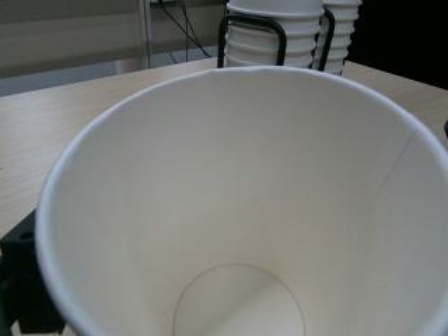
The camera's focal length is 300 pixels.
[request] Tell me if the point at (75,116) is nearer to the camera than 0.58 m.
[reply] Yes
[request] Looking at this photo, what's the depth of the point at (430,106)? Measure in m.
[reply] ~0.439 m
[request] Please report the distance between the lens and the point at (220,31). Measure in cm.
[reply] ~29.0 cm
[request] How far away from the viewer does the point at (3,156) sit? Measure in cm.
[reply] ~30.1 cm
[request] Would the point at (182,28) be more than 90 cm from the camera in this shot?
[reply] Yes
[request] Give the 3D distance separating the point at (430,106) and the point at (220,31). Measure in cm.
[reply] ~32.9 cm
